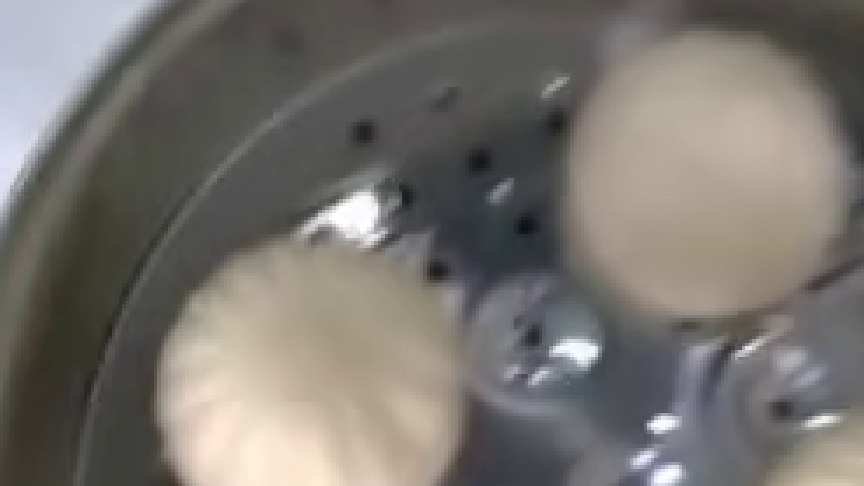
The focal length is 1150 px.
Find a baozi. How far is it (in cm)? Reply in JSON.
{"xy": [316, 400], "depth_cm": 26.2}
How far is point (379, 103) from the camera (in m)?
0.322
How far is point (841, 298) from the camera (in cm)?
32.3
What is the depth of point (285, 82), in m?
0.300
